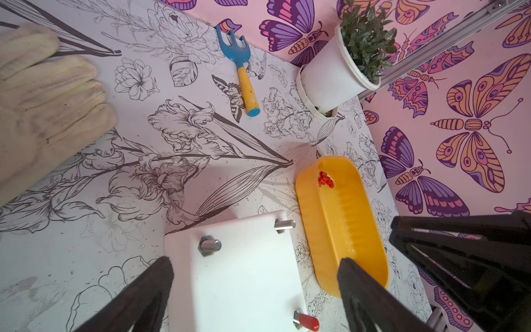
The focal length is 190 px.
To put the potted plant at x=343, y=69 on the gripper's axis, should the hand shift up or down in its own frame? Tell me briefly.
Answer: Move the gripper up.
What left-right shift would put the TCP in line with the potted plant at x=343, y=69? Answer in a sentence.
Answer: The side-to-side move that centers the gripper on the potted plant at x=343, y=69 is 0.193 m right.
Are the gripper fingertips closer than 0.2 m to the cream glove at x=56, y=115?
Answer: nope
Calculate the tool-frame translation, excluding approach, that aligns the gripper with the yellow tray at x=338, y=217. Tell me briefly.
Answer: You'd move 0.192 m right and 0.215 m down.
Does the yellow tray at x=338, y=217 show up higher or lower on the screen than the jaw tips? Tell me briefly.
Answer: In the image, the yellow tray at x=338, y=217 appears higher than the jaw tips.
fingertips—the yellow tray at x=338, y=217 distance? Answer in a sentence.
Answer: The yellow tray at x=338, y=217 is located 0.397 m from the end effector's fingertips.
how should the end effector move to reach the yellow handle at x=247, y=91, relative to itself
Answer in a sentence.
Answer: Reaching the yellow handle at x=247, y=91 means the fingers travel 0.016 m left, 0.040 m up and 0.321 m forward.
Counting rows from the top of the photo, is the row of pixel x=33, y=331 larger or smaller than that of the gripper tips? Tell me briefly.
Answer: The row number is larger for pixel x=33, y=331.
